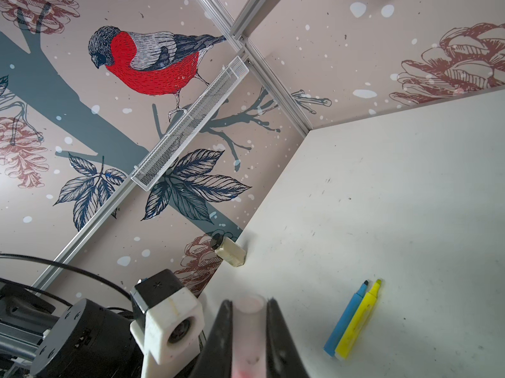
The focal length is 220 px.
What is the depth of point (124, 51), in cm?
60.4
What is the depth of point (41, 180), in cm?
54.8
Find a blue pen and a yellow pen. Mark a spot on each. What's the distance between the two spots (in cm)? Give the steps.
Blue pen: at (334, 339), depth ~ 32.1 cm
Yellow pen: at (359, 319), depth ~ 31.5 cm
Gap in the image plane ~ 4.7 cm
Depth gap = 32.1 - 31.5 = 0.6 cm
Total distance = sqrt(gap in the image plane**2 + depth gap**2) = sqrt(4.7**2 + 0.6**2) = 4.7 cm
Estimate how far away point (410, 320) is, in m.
0.283
